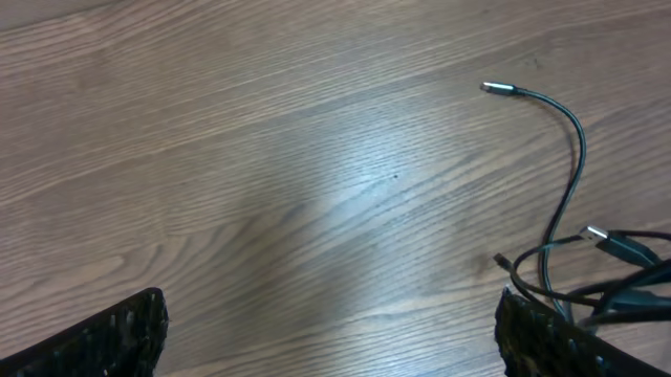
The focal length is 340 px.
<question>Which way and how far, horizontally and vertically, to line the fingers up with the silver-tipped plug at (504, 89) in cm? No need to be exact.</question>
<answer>right by 17 cm; up by 1 cm</answer>
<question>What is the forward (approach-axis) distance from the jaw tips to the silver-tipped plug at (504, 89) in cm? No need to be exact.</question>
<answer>~29 cm</answer>
